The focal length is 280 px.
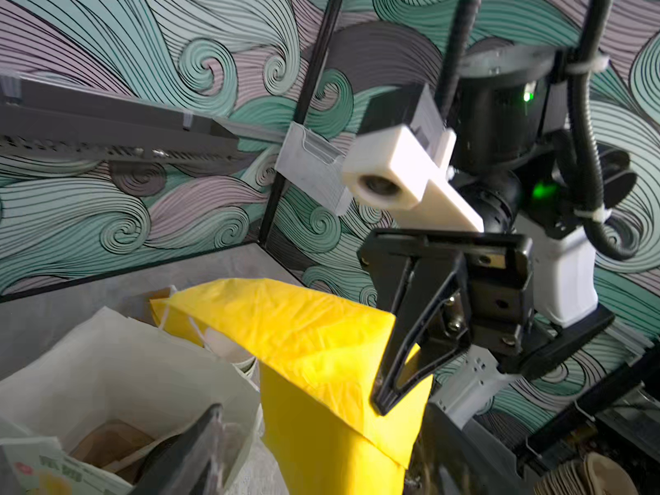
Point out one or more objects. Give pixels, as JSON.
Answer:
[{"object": "folded sheet", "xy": [310, 339]}]

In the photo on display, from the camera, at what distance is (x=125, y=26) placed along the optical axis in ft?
1.625

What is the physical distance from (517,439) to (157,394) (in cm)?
85.9

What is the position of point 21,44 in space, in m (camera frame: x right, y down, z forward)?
(-0.465, -0.287, 0.414)

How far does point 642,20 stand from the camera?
19.89 inches

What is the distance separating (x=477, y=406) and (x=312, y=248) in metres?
0.676

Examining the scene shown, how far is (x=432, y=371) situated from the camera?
0.518ft

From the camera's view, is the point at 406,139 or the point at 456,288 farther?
the point at 456,288

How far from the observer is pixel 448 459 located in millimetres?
77

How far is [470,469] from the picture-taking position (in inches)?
2.62

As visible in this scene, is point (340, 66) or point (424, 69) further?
point (340, 66)

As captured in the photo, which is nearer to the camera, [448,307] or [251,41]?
[448,307]

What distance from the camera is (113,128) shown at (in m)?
0.428

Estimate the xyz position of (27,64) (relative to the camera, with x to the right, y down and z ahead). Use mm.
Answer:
(-470, -267, 427)

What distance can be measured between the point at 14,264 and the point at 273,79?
71.2 cm

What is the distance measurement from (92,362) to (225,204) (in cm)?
63.3

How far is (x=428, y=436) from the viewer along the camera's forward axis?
9.0 centimetres

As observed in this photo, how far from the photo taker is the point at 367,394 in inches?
5.16
